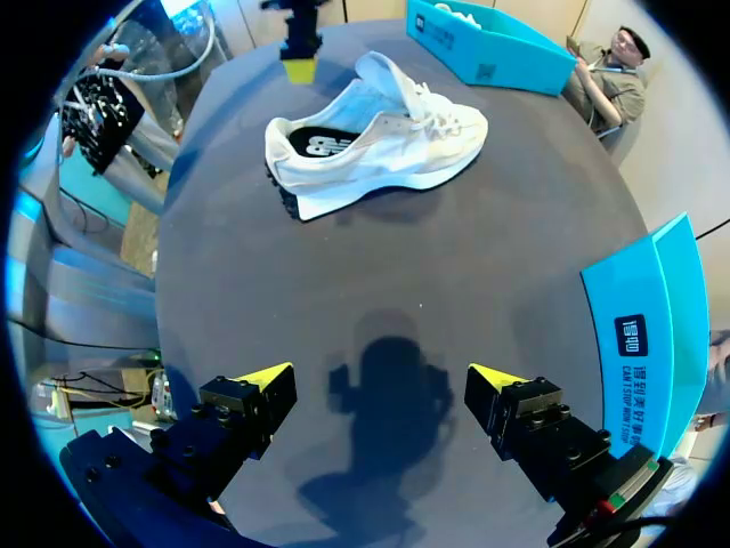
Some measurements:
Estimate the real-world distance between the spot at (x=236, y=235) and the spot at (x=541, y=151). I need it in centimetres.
50.3 cm.
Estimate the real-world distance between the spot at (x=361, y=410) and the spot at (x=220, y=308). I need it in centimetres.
21.5 cm.
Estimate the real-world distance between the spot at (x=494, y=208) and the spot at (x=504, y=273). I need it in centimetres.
8.8 cm.
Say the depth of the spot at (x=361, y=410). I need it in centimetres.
23.4 cm.
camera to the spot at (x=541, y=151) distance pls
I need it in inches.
12.0 in.
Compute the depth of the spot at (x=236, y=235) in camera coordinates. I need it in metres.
0.282 m.
